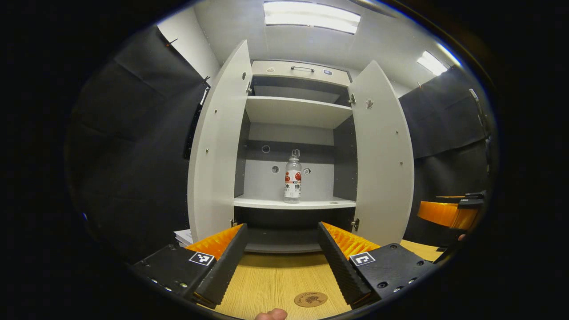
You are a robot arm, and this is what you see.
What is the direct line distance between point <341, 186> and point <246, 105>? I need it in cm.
59.8

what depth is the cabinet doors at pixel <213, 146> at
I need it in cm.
26.9

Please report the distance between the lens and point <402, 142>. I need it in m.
0.264

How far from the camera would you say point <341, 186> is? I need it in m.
0.629

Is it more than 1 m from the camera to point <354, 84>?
no

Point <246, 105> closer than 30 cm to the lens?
no

